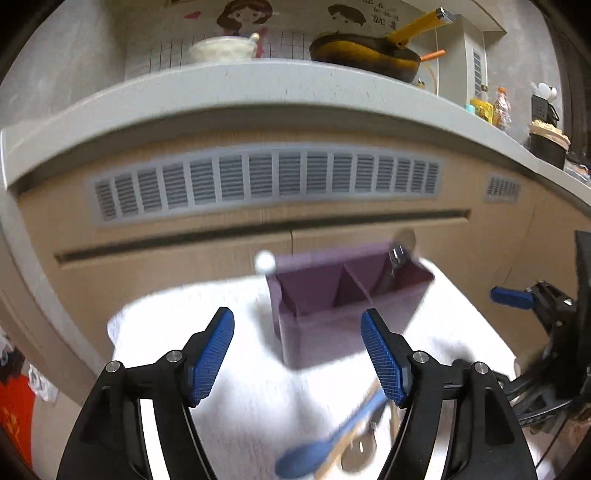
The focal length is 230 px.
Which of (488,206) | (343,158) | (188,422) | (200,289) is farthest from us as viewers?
(488,206)

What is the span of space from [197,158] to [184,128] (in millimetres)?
42

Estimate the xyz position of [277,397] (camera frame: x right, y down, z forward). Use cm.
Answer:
(-2.0, 16.3, 21.2)

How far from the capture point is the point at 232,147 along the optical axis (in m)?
0.248

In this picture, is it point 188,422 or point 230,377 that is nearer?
point 188,422

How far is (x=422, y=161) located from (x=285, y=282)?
0.984 ft

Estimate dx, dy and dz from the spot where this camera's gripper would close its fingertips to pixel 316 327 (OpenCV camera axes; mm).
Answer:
(18, 34, 62)

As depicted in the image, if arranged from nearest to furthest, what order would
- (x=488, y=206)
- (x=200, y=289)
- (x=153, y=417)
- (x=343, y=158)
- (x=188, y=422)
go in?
(x=188, y=422), (x=153, y=417), (x=343, y=158), (x=200, y=289), (x=488, y=206)

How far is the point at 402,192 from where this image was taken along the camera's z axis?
13.52 inches

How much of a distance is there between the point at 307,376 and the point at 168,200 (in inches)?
10.97

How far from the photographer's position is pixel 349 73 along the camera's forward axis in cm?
20.7

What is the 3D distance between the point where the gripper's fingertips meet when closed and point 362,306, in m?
0.092

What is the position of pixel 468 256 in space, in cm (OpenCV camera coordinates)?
(48.3, 2.1, 50.5)

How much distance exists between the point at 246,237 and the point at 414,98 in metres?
0.323

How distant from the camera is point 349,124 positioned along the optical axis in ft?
0.874

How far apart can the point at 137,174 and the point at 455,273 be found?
0.738 meters

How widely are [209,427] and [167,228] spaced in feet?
0.833

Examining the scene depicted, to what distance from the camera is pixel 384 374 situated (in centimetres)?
7.8

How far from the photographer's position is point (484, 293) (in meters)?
0.697

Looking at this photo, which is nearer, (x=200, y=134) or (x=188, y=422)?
(x=188, y=422)

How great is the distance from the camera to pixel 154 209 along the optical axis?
10.08 inches

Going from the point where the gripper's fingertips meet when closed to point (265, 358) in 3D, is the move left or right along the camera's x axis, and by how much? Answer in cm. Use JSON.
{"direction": "left", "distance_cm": 3.8}

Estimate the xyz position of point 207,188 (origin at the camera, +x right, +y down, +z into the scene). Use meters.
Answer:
(-0.113, -0.076, 0.264)

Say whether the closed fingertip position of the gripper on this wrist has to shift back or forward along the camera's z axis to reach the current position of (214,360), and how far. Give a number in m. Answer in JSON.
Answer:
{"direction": "back", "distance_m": 0.046}

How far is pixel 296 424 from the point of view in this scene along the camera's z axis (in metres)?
0.185

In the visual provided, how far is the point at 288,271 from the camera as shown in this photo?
243mm
